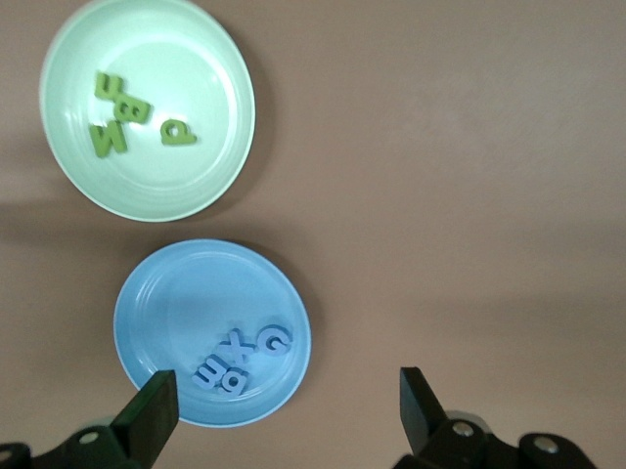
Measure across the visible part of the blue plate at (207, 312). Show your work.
Physical size: about 19.8 cm
Opposite edges: (132, 273), (294, 389)
Size in the image = sqrt((294 - 132)^2 + (389 - 273)^2) = 199 px
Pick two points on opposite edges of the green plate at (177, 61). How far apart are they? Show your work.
Physical size: about 19.5 cm
Opposite edges: (41, 110), (254, 110)
Size in the image = 254 - 41 = 213 px
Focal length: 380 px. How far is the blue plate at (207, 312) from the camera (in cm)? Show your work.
Distance = focal length * physical size / size in the image = 380 * 19.8 / 199 = 37.8 cm
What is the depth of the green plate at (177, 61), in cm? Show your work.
Distance = focal length * physical size / size in the image = 380 * 19.5 / 213 = 34.8 cm
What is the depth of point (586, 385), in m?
0.381
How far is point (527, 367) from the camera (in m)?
0.382
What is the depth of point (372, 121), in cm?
35.2
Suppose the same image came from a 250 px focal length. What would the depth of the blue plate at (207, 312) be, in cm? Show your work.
Distance = focal length * physical size / size in the image = 250 * 19.8 / 199 = 24.9 cm
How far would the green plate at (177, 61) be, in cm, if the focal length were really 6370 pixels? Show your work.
Distance = focal length * physical size / size in the image = 6370 * 19.5 / 213 = 583.2 cm
